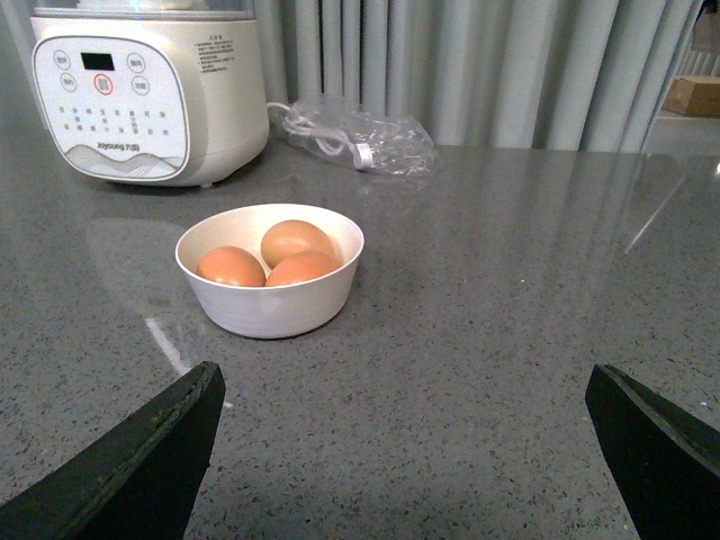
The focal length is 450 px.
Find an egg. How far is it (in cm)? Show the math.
Pixel: (228, 264)
Opposite edges: (201, 261), (263, 270)
Size in pixels = sqrt((263 - 201)**2 + (270 - 261)**2) = 63 px
True size ~ 3.8 cm
Distance from the camera = focal length * true size / size in pixels = 450 * 3.8 / 63 = 27.1 cm
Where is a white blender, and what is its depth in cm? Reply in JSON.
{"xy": [151, 87], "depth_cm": 40.7}
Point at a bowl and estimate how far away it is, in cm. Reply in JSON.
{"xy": [288, 309], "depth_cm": 25.4}
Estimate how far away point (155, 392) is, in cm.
23.7
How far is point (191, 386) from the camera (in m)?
0.09
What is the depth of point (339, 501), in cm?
18.7
